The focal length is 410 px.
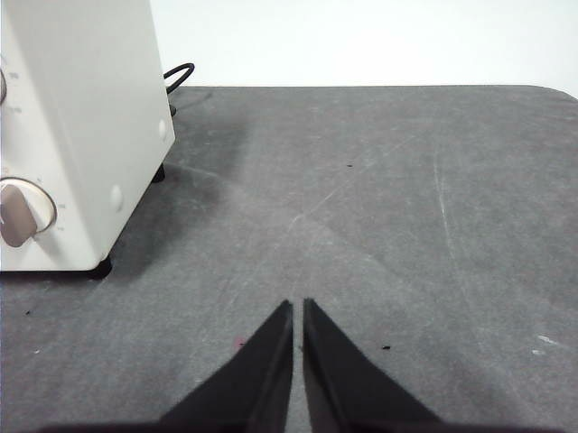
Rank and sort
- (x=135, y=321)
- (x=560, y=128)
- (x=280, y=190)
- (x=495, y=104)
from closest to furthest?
(x=135, y=321) < (x=280, y=190) < (x=560, y=128) < (x=495, y=104)

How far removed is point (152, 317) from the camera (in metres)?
0.268

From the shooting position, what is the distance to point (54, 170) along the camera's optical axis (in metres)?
0.225

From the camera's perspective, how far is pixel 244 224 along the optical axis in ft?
1.164

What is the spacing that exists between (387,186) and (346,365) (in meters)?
0.342

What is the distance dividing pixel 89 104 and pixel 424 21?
0.544 m

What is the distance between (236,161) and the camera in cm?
45.5

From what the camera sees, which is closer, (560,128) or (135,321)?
(135,321)

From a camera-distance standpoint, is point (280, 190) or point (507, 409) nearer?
point (507, 409)

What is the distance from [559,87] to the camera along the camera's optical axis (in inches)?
26.55

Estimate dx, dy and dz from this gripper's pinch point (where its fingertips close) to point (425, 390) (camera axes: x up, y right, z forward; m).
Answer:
(-0.067, 0.070, 0.102)

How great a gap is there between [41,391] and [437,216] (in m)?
0.317

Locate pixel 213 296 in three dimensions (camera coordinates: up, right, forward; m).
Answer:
(-0.057, -0.058, 0.284)

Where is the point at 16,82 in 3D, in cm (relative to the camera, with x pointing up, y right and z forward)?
(6.4, -13.5, 19.7)

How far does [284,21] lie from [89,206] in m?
0.489

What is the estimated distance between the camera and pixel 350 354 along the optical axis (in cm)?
8.7

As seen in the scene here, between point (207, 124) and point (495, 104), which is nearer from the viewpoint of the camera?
point (207, 124)

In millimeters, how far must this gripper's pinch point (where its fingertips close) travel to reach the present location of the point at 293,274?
180

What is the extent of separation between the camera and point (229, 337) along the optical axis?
255 mm

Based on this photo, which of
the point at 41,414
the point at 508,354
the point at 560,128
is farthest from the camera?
the point at 560,128

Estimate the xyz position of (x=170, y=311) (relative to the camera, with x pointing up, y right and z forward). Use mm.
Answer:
(-64, -84, 272)

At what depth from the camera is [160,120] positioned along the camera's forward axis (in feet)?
1.241

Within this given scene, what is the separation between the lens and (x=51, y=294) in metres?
0.285

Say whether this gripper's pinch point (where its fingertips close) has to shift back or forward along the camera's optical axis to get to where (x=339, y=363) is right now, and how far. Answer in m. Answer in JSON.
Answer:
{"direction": "back", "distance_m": 0.041}

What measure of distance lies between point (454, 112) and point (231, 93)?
1.114 ft

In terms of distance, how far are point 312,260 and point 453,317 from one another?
0.107 metres

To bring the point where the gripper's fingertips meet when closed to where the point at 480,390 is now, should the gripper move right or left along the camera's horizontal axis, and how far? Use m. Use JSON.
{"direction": "right", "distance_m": 0.100}
